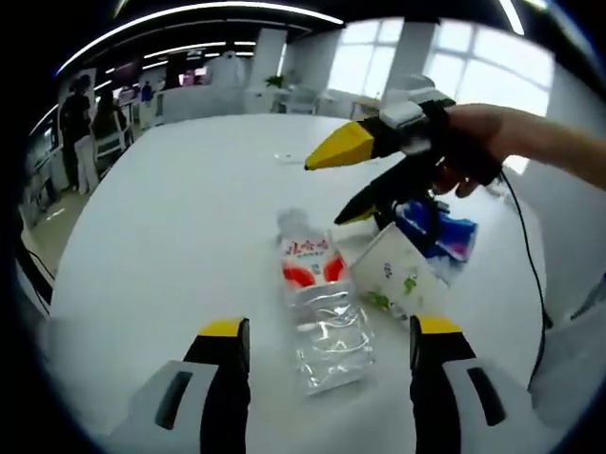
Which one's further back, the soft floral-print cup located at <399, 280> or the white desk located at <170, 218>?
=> The white desk.
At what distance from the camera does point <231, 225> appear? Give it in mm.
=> 239 mm.
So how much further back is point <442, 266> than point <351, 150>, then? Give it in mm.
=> 98 mm.
